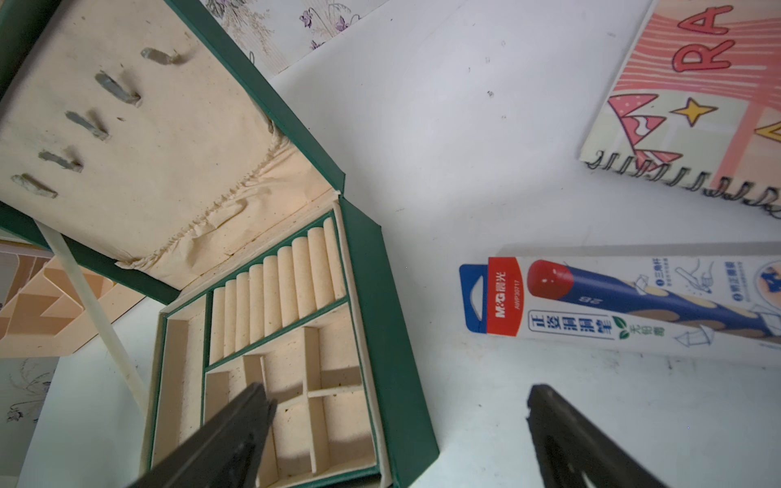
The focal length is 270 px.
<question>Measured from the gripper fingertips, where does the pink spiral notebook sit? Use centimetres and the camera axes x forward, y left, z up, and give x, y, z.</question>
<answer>6.7, -17.5, 11.4</answer>
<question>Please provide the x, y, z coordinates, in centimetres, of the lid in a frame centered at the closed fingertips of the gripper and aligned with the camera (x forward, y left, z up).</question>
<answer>10.9, 18.0, 10.5</answer>
